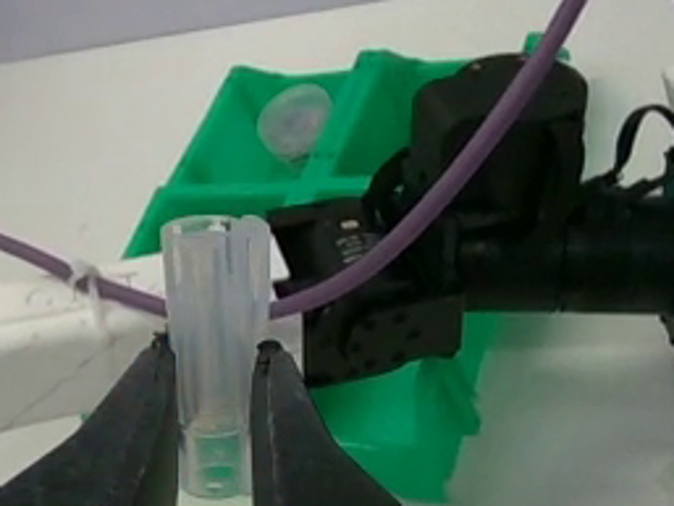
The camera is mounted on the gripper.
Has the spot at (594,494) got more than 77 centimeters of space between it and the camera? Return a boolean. False
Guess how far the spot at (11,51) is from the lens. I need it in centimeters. Around 111.1 centimeters.
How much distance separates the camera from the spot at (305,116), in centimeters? Around 75.9 centimeters.
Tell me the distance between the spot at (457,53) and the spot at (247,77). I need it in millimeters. Around 170 millimeters.
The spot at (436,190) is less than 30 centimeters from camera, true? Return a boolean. False
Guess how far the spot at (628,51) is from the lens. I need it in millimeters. Around 748 millimeters.
